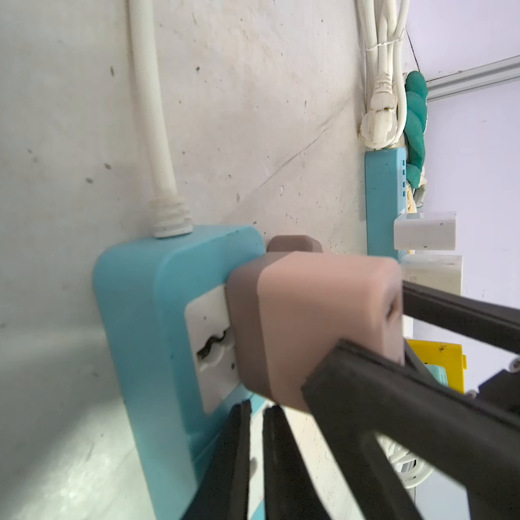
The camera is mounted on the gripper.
### Measure how far the blue power strip @ (151,275) sits above or below the gripper's centerline in the wrist view. I need it in meters. Roughly is fine.
up by 0.05 m

### sideways move needed to align with the blue power strip @ (151,275)? I need it in meters. Roughly is fine.
left by 0.03 m

### What's the range from the camera to the blue power strip @ (151,275)? I need it in meters. Roughly is fine.
0.07 m

